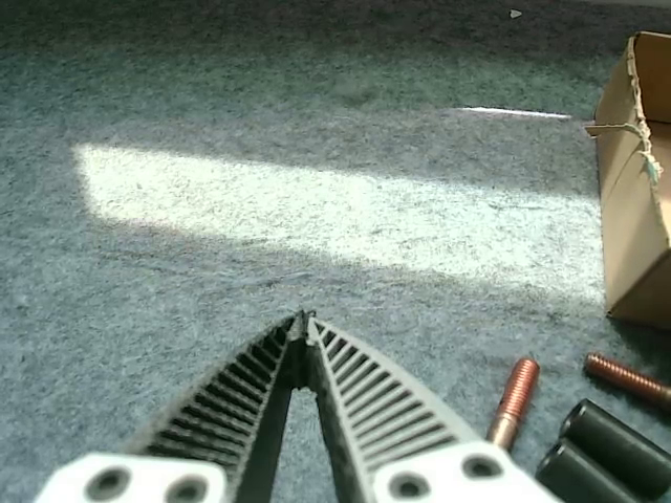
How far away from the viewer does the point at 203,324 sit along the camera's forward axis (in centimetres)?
21.2

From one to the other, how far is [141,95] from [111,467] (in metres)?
0.29

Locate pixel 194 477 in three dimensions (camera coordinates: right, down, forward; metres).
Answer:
(-0.022, 0.035, 0.074)

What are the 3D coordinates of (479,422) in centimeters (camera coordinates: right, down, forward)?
(5.6, 6.7, 18.5)

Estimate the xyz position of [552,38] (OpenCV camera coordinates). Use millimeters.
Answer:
(160, -158, 350)

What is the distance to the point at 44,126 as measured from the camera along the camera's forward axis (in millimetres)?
295

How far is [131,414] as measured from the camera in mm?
188

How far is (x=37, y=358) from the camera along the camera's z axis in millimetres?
203

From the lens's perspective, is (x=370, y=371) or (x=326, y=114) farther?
(x=326, y=114)

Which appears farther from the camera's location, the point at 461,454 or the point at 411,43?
the point at 411,43

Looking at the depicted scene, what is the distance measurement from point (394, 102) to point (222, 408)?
0.26 metres

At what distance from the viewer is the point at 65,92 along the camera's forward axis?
316 mm

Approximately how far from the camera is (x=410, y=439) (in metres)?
0.09

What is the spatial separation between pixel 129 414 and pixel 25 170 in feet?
0.56

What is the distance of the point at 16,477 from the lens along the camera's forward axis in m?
0.17

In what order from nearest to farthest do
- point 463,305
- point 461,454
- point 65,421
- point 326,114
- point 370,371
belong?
point 461,454 < point 370,371 < point 65,421 < point 463,305 < point 326,114

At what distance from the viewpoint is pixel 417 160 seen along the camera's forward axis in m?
0.27

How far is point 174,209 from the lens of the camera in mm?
253

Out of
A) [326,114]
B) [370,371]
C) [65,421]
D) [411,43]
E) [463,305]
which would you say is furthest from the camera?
[411,43]

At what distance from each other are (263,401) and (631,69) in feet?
0.82

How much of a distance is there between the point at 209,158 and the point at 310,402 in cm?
15.7

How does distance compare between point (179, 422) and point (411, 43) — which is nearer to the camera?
point (179, 422)

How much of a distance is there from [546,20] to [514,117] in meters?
0.13
